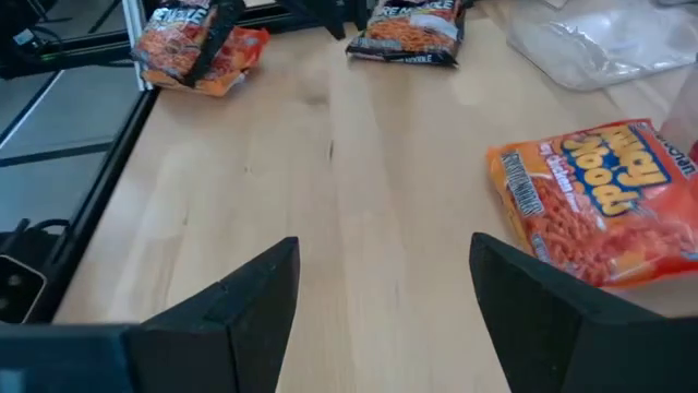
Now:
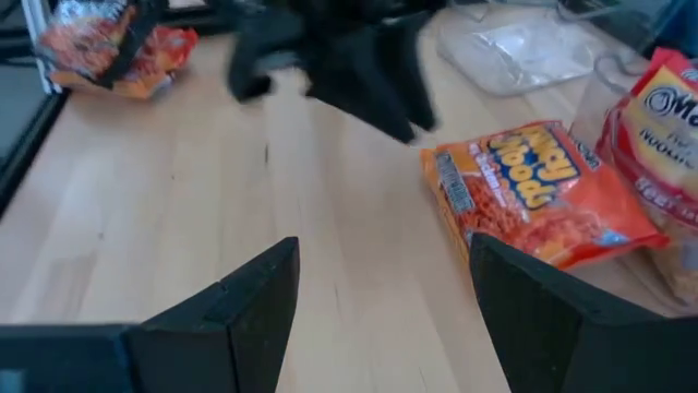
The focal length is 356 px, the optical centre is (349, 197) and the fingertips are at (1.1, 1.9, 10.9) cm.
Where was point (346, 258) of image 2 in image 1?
[406, 256]
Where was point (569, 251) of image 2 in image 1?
[652, 264]
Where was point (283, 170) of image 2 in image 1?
[346, 167]
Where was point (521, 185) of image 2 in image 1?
[598, 189]
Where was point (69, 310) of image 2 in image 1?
[160, 285]
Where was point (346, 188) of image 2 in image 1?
[408, 186]
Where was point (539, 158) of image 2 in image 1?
[620, 162]
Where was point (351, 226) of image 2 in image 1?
[412, 224]
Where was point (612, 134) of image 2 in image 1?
out of view
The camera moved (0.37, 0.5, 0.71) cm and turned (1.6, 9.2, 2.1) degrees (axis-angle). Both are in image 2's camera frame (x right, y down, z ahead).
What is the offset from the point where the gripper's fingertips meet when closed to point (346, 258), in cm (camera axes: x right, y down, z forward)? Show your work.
Match in image 1: (406, 256)
Lens distortion: small
Corrected for the turn = (406, 256) rotated by (-1.6, -9.2, -2.1) degrees = (351, 264)
Parallax in y = 264 - 258 = 6 px, too small to triangulate
Estimated depth: about 25.6 cm
Right of the camera = (x - centre x) * depth / focal length = (346 - 349) * 25.6 / 356 = -0.2 cm
Down from the camera = (y - centre y) * depth / focal length = (258 - 197) * 25.6 / 356 = 4.4 cm
Offset = (right, down, depth) - fingertips = (-0.2, 4.4, 25.6) - (1.1, 1.9, 10.9) = (-1.3, 2.5, 14.7) cm
Between the fingers? no
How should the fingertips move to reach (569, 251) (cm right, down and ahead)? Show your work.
Match in image 1: (652, 264)
Lens distortion: small
Corrected for the turn = (652, 264) rotated by (-1.6, -9.2, -2.1) degrees = (568, 257)
Parallax in y = 257 - 251 = 6 px, too small to triangulate
Estimated depth: about 21.0 cm
Right of the camera = (x - centre x) * depth / focal length = (569 - 349) * 21.0 / 356 = 13.0 cm
Down from the camera = (y - centre y) * depth / focal length = (251 - 197) * 21.0 / 356 = 3.2 cm
Offset = (right, down, depth) - fingertips = (13.0, 3.2, 21.0) - (1.1, 1.9, 10.9) = (11.9, 1.3, 10.1) cm
Between the fingers? no
